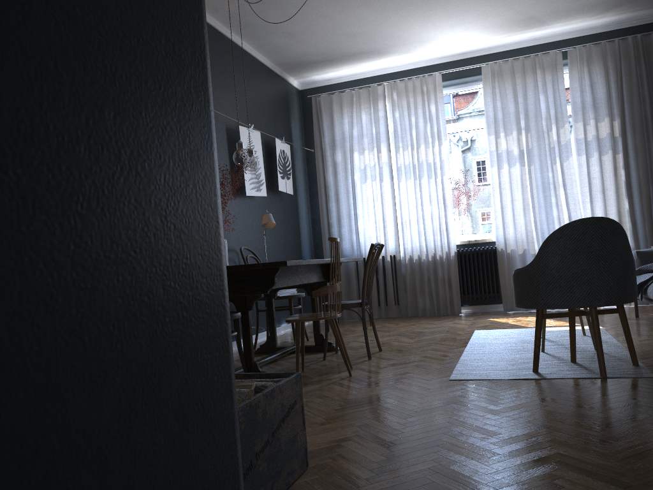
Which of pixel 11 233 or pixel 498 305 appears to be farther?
pixel 498 305

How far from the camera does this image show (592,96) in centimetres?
596

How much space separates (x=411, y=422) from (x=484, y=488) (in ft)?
2.38

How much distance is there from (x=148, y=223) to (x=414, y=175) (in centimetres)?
571

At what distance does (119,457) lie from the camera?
36.9 inches

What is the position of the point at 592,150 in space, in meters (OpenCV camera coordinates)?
(2.80, -1.08, 5.95)

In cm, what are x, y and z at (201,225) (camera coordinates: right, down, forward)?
(-27, -6, 125)

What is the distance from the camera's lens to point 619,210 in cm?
589

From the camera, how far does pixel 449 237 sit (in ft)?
21.1

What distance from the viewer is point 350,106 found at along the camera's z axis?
6.82 metres

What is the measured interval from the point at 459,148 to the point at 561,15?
1.76 metres

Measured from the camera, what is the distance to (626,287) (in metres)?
2.90

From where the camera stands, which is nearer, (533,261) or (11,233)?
(11,233)

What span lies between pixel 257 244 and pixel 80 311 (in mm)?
4802

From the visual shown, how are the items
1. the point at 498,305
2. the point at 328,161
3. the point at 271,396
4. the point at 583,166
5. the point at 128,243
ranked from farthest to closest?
the point at 328,161, the point at 498,305, the point at 583,166, the point at 271,396, the point at 128,243

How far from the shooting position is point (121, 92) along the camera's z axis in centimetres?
102

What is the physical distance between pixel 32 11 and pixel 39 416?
59cm

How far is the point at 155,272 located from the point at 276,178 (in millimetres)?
5268

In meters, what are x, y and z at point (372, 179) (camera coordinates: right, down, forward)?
(0.54, -0.89, 6.76)

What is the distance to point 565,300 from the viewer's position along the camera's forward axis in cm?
290

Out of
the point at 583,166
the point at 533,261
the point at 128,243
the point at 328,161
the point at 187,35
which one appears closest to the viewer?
the point at 128,243

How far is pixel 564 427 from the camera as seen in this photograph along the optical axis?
2.12 meters

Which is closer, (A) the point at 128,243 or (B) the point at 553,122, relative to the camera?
(A) the point at 128,243
